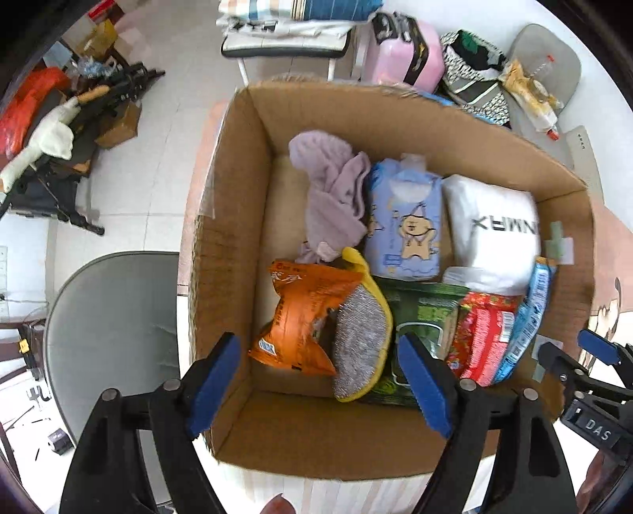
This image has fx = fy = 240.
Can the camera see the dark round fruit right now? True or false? False.
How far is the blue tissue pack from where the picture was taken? 7.6 inches.
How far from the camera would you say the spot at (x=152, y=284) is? 9.2 inches.
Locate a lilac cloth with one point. (x=336, y=190)
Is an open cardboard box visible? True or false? True.
